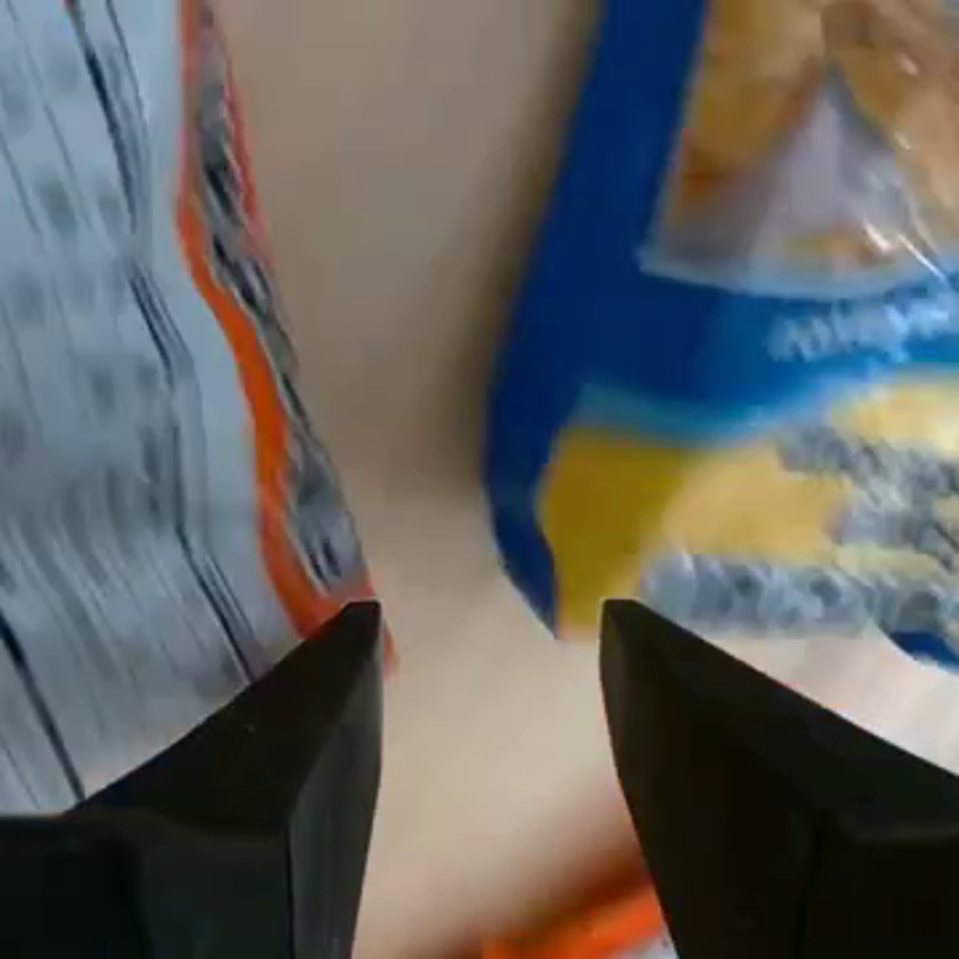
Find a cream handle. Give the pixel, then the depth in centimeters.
no cream handle in this image

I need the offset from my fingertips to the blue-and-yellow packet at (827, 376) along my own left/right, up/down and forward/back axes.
4.2cm to the right; 3.0cm up; 1.3cm forward

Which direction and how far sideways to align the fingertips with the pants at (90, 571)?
no pants visible

